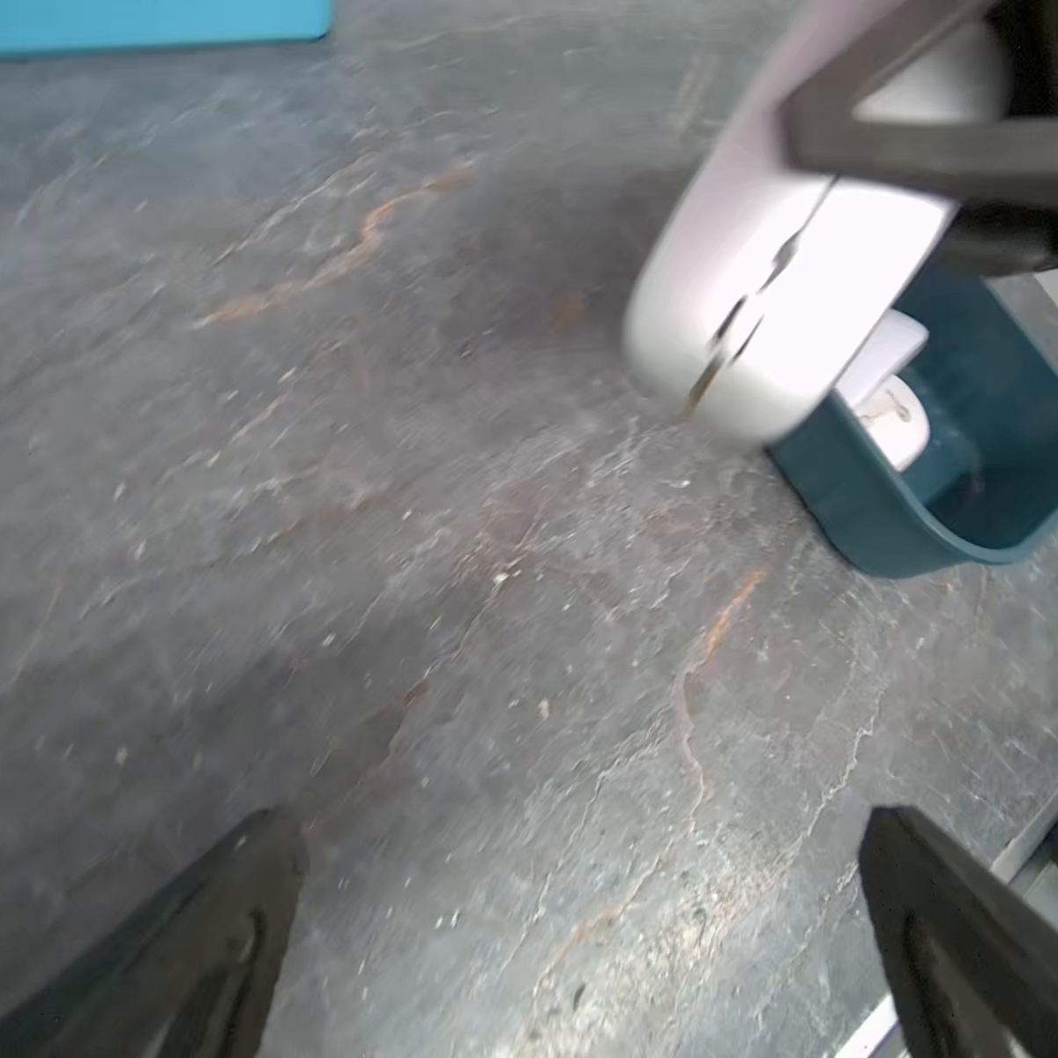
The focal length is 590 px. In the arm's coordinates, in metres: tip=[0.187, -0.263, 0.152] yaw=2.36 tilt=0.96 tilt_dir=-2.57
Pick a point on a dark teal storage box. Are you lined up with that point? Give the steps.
Dark teal storage box: pixel (1001, 475)
Going straight down, the gripper lands at: (456, 831)
Offset right in the image: about 0.302 m
Offset up in the image: about 0.176 m
Image right, in the arm's axes = (cos(yaw), sin(yaw)) = (cos(2.36), sin(2.36)) = (-0.710, 0.704)
Image up, in the arm's axes = (-sin(yaw), cos(yaw)) = (-0.704, -0.710)
Move = offset right * image right + offset up * image up = 0.302 * (-0.710, 0.704) + 0.176 * (-0.704, -0.710) = (-0.338, 0.088) m
Goal = tip + move = (0.187, -0.263) + (-0.338, 0.088) = (-0.151, -0.175) m
Length of the move = sqrt((-0.338)^2 + 0.088^2) = 0.349 m
Lined up (within 0.02 m)? 0.349 >= 0.02, so no
